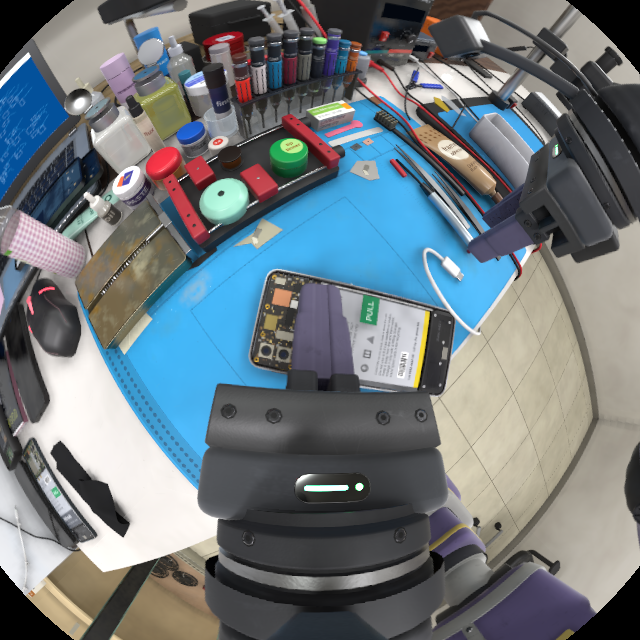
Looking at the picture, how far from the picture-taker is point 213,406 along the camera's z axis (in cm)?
6.2

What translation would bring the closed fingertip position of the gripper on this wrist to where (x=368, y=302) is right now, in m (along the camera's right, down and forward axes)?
(0.037, 0.000, 0.053)

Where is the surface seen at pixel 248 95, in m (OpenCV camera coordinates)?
(-0.064, -0.200, 0.144)

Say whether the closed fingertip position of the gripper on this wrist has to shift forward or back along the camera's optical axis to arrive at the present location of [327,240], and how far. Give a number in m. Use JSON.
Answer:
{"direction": "forward", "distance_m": 0.063}

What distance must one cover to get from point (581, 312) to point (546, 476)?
4.309 ft

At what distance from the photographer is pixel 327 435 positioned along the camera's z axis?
2.40 inches

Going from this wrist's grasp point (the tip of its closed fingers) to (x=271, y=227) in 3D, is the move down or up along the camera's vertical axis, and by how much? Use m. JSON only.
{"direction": "up", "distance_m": 0.064}

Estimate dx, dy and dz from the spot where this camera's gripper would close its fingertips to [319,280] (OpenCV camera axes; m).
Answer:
(0.000, -0.017, 0.054)

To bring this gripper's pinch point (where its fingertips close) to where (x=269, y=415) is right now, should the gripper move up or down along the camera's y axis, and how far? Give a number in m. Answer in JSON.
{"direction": "down", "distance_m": 0.039}

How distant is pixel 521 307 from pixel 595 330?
88.5 centimetres

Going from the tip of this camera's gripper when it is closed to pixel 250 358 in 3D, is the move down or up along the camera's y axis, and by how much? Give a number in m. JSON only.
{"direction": "down", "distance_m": 0.041}

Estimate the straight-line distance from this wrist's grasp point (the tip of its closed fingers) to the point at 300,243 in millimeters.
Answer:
80

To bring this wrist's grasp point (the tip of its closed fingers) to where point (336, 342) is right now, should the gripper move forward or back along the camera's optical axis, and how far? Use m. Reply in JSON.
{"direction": "back", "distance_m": 0.033}

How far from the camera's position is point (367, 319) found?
0.179 meters

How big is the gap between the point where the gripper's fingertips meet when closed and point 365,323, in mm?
65

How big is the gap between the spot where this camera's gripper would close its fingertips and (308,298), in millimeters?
17

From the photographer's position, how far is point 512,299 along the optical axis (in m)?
1.102

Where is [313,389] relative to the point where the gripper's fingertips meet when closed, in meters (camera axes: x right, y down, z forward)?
(-0.002, 0.036, -0.051)

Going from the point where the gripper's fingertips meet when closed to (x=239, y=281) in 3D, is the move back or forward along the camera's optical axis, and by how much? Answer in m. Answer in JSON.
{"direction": "forward", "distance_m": 0.053}

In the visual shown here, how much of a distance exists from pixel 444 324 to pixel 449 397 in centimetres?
102.5
